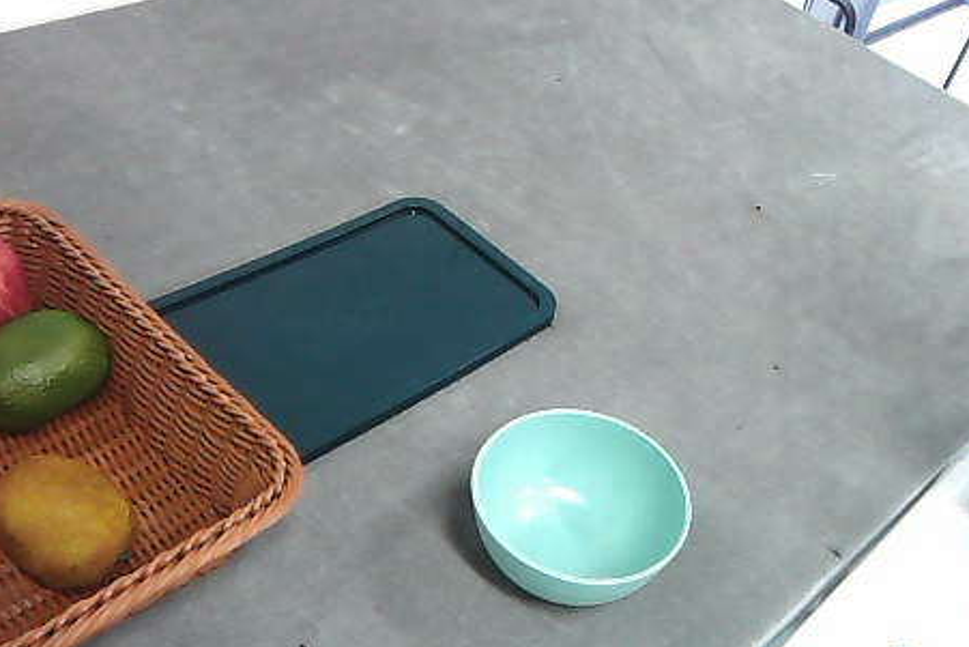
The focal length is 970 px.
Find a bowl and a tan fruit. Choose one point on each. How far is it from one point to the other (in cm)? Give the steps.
Bowl: pixel (581, 504), depth: about 57.5 cm
Tan fruit: pixel (59, 519), depth: about 45.9 cm
Offset across the image: about 25.1 cm
Depth offset = 57.5 - 45.9 = 11.6 cm
Straight-line distance = sqrt(offset across the image^2 + depth offset^2) = sqrt(25.1^2 + 11.6^2) = 27.7 cm
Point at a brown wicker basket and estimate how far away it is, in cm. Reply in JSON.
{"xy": [145, 469], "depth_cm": 54.3}
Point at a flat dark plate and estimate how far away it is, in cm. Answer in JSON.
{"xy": [359, 319], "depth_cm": 66.2}
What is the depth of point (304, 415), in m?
0.598
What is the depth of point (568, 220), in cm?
78.3
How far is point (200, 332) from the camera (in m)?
0.630
